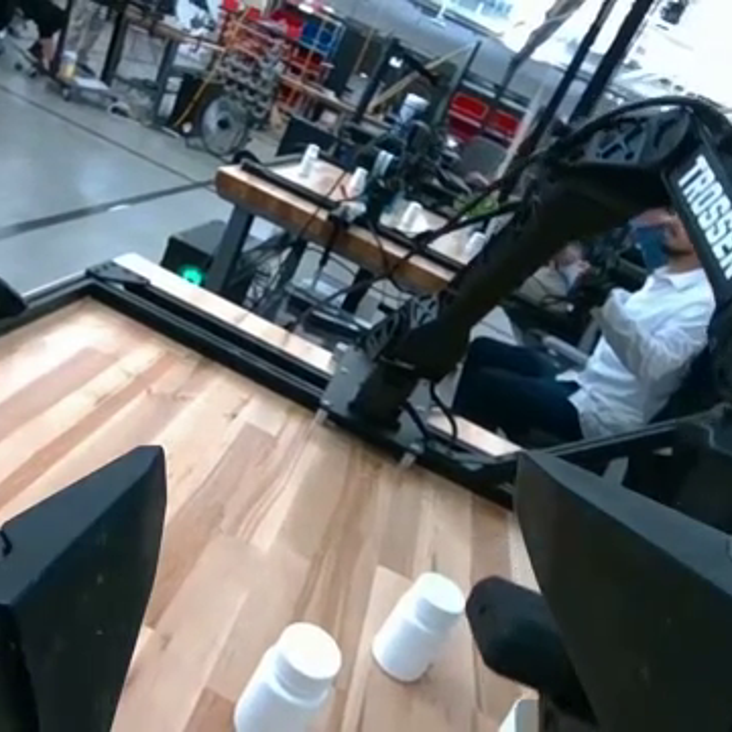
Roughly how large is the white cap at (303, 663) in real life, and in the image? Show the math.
Real size ≈ 3.6 cm
Edge pixels: (291, 689), (321, 629)
Size in pixels = √((321 − 291)² + (689 − 629)²) = 67 px
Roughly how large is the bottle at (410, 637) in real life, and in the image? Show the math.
Real size ≈ 8.2 cm
Edge pixels: (386, 673), (450, 581)
Size in pixels = √((450 − 386)² + (673 − 581)²) = 112 px
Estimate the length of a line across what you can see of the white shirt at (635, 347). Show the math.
Real size ≈ 26.9 cm
Edge pixels: (600, 324), (682, 378)
Size in pixels = √((682 − 600)² + (378 − 324)²) = 98 px
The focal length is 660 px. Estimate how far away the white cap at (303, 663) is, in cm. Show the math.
Depth = focal length × real size / size in pixels = 660 × 3.6 / 67 = 35.5 cm
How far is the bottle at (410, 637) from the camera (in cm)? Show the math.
Depth = focal length × real size / size in pixels = 660 × 8.2 / 112 = 48.3 cm
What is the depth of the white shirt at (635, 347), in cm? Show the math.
Depth = focal length × real size / size in pixels = 660 × 26.9 / 98 = 181.2 cm
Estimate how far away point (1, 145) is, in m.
3.813
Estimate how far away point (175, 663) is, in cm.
40.9
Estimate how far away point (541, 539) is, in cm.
9.9
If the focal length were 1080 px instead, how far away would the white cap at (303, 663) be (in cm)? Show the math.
Depth = focal length × real size / size in pixels = 1080 × 3.6 / 67 = 58.0 cm
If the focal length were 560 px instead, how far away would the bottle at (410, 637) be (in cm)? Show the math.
Depth = focal length × real size / size in pixels = 560 × 8.2 / 112 = 41.0 cm
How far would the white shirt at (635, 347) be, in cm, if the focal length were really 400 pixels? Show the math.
Depth = focal length × real size / size in pixels = 400 × 26.9 / 98 = 109.8 cm
